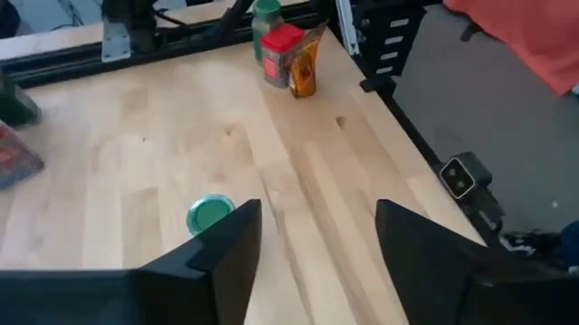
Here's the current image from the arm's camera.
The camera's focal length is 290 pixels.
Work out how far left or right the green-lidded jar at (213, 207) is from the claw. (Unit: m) left: 0.081
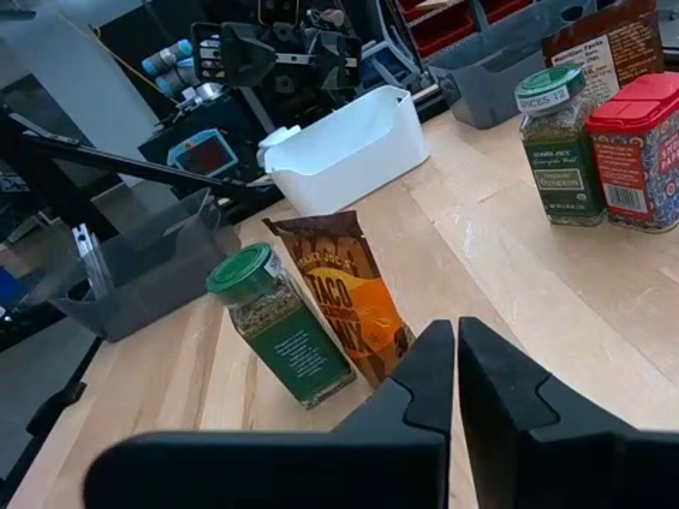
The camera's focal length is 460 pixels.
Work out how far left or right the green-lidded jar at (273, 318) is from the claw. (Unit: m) left: 0.091
